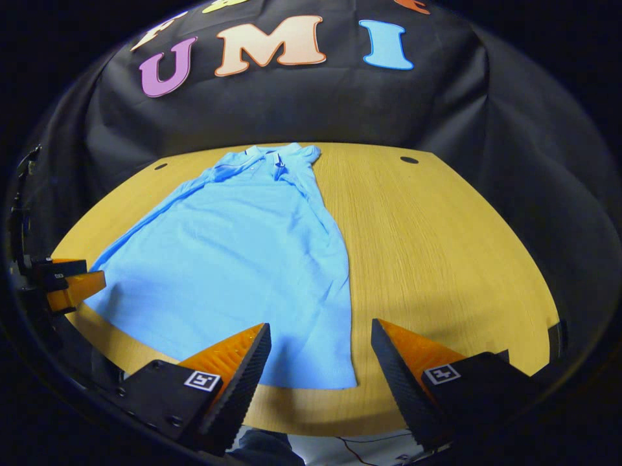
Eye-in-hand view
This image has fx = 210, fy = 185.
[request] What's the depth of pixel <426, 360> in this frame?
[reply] approximately 7.7 centimeters
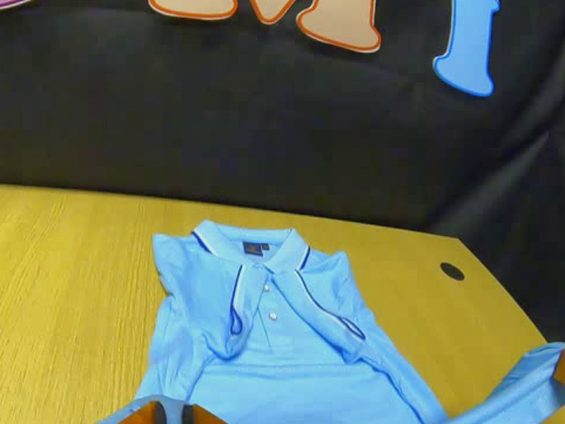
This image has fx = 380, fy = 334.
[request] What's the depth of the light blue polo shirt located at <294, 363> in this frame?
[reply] approximately 33.2 centimeters
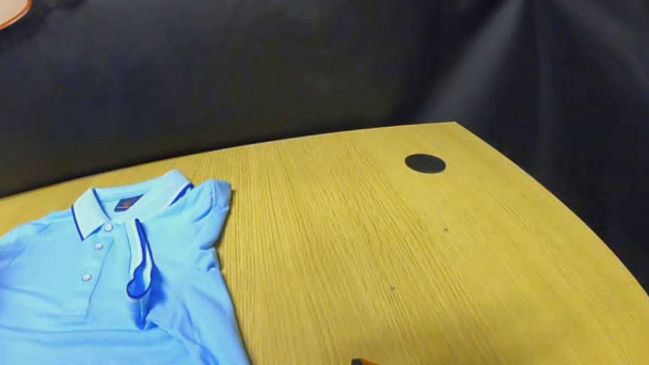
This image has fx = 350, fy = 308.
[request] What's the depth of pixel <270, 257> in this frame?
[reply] approximately 29.6 centimeters
